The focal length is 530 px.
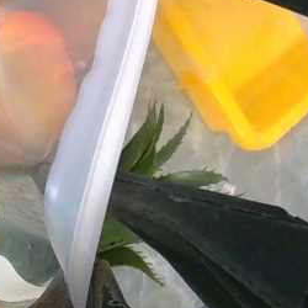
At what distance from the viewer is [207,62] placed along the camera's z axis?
358mm

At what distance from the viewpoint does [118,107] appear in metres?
0.109

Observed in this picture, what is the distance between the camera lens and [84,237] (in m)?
0.102

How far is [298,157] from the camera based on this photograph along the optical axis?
461 millimetres

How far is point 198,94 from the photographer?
39.9cm

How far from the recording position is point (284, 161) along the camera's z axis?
45.4 cm

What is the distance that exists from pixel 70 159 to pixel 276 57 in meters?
0.353

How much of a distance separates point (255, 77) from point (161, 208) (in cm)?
33.4

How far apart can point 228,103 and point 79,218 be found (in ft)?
0.878

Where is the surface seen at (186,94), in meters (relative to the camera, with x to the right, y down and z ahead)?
(0.023, -0.043, 0.404)

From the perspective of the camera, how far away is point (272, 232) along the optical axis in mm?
90

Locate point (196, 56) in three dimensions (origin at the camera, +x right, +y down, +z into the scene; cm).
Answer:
(2.7, -6.3, 35.7)

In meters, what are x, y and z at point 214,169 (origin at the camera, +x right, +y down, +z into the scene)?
(0.047, 0.013, 0.425)

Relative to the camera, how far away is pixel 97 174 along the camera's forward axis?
0.343ft

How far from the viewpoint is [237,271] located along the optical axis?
92 millimetres
